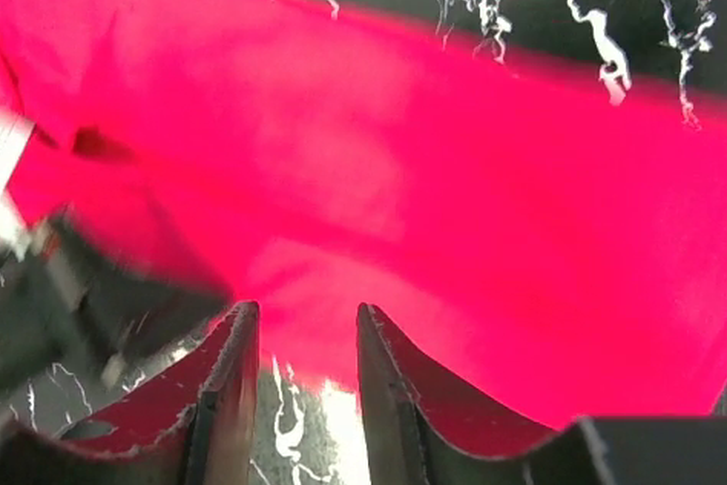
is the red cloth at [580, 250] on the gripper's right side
Yes.

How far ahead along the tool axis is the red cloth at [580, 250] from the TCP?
0.12 m.

